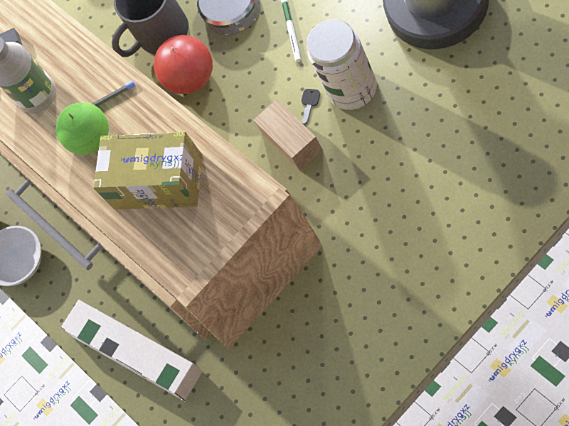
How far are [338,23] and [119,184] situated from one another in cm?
35.4

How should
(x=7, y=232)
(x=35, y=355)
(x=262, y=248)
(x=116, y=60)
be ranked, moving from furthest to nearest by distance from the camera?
(x=35, y=355) → (x=7, y=232) → (x=116, y=60) → (x=262, y=248)

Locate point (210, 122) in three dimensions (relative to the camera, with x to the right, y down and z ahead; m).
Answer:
(-0.101, -0.124, 1.833)

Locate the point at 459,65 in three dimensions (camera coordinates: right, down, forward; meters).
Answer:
(0.231, -0.194, 1.767)

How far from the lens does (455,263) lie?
1.662 meters

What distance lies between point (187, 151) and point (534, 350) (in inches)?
43.86

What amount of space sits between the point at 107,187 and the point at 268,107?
30.0 cm

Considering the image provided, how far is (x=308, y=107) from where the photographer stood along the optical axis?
179.9 centimetres

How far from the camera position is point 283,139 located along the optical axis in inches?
68.74

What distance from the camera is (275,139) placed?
68.86 inches

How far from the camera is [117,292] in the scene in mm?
1769

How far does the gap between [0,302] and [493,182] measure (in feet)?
4.650

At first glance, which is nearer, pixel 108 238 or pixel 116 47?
pixel 108 238

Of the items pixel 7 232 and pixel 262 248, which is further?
pixel 7 232

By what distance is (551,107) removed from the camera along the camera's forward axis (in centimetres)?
171.0

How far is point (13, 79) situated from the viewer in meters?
1.632

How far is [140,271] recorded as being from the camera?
1.603 m
